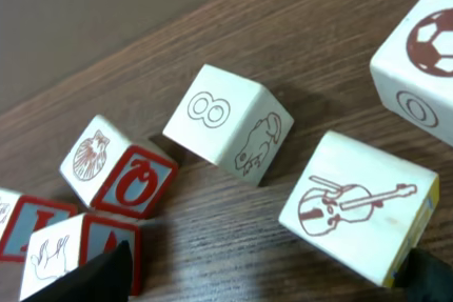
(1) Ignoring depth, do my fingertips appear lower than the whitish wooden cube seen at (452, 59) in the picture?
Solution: yes
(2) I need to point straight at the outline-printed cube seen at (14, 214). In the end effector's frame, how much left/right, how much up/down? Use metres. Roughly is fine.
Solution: 0.11 to the left; 0.02 down
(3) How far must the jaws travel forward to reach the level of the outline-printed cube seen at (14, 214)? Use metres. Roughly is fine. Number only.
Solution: 0.05
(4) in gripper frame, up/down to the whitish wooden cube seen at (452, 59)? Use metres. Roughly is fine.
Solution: 0.05 up
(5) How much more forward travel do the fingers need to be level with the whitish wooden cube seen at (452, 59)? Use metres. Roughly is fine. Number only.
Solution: 0.02
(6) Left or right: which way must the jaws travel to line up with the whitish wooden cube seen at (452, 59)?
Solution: right
